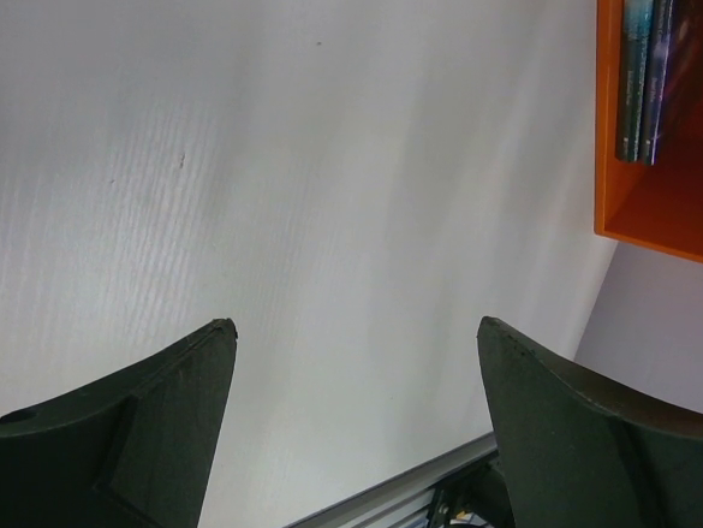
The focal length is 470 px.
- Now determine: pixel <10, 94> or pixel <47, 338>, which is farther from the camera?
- Farther: pixel <47, 338>
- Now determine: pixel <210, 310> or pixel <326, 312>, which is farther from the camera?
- Farther: pixel <326, 312>
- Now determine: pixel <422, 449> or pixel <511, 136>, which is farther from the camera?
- Farther: pixel <422, 449>
